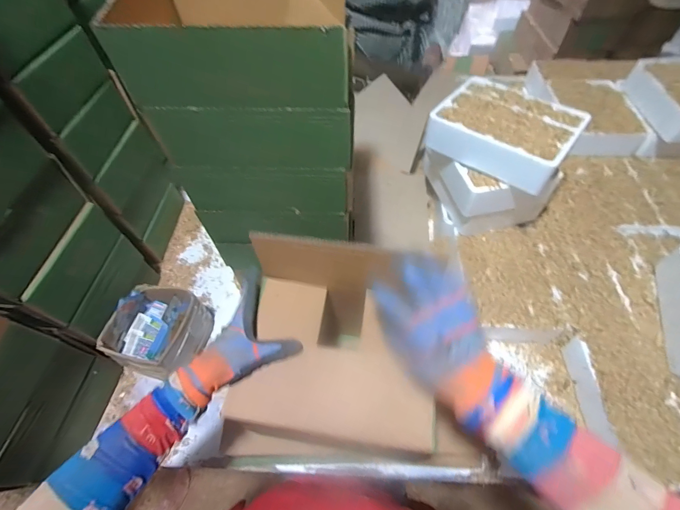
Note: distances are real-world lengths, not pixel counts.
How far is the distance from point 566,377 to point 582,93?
29.89 inches

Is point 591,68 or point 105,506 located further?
point 591,68

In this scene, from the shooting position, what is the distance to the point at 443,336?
30.9 cm

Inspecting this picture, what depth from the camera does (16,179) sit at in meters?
0.438

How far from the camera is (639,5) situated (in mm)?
1436

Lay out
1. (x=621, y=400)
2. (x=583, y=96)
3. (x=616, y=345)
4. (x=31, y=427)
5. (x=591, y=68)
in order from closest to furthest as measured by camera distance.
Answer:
1. (x=31, y=427)
2. (x=621, y=400)
3. (x=616, y=345)
4. (x=583, y=96)
5. (x=591, y=68)

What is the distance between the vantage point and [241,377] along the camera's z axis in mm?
395

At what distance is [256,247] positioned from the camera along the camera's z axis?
447mm

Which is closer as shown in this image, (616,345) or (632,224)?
(616,345)

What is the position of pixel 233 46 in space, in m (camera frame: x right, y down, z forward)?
(-0.136, -0.266, 0.429)

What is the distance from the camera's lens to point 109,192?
65.0cm

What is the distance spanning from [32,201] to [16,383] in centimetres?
23.9

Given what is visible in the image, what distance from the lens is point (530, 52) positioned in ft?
5.622

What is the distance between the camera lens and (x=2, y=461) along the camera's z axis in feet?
1.391

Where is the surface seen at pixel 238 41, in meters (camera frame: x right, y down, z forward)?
(-0.130, -0.273, 0.431)

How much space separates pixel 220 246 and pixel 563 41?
1.839 metres

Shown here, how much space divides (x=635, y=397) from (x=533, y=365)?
0.493 ft

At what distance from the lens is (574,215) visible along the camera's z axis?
2.512ft

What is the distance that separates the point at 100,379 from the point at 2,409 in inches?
6.72

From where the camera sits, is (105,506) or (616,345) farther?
(616,345)

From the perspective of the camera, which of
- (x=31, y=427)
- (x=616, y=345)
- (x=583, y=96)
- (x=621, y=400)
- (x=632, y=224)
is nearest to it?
(x=31, y=427)

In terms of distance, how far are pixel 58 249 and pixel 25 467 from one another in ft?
0.996

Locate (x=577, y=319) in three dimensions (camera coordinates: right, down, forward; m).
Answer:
(0.442, 0.120, 0.626)
